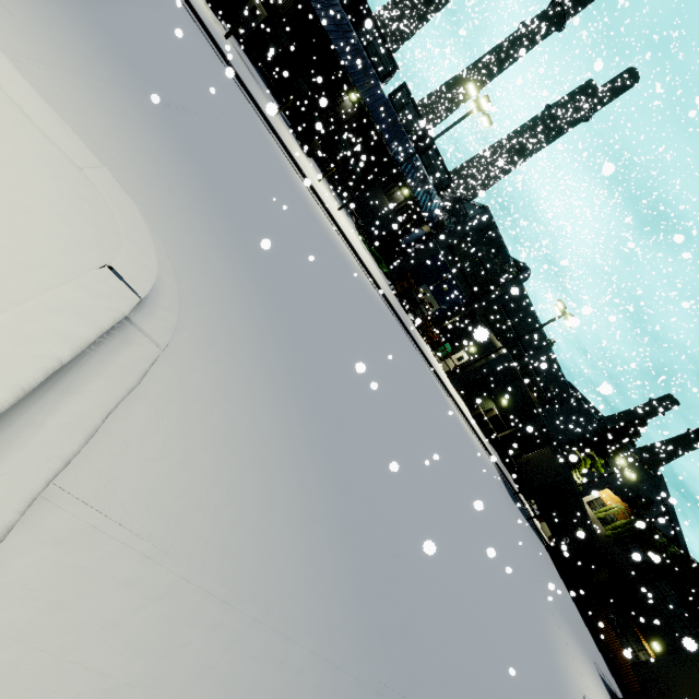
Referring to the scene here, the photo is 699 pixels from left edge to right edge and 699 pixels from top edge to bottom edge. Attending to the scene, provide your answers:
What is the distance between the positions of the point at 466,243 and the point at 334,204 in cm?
1457

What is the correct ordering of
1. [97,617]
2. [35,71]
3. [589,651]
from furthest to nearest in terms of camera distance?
[589,651] > [35,71] > [97,617]

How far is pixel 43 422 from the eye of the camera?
1872 millimetres

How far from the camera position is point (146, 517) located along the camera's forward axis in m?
2.16

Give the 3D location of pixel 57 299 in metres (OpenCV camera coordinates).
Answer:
(-1.72, -0.29, 2.06)

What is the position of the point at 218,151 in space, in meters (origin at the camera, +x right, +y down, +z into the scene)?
(-2.82, -4.28, 7.55)

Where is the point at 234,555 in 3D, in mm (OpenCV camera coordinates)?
(-844, 1508, 2561)

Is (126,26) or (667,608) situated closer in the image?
(126,26)

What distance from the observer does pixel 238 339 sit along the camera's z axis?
166 inches

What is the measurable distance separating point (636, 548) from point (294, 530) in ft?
133

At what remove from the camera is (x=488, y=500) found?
1473cm

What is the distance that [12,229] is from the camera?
2.08m

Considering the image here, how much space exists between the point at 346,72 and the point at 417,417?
27.3 m

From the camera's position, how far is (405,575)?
15.5ft

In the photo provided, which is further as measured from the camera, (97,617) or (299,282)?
(299,282)

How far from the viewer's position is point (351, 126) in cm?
3278

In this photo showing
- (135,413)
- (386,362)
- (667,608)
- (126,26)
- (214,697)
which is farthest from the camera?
(667,608)

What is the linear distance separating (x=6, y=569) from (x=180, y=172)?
209 inches

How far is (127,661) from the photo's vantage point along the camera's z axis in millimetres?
1712

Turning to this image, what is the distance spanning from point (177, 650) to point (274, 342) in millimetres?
3545

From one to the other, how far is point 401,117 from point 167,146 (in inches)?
1308

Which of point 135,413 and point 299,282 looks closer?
point 135,413

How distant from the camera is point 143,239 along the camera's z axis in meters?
3.10
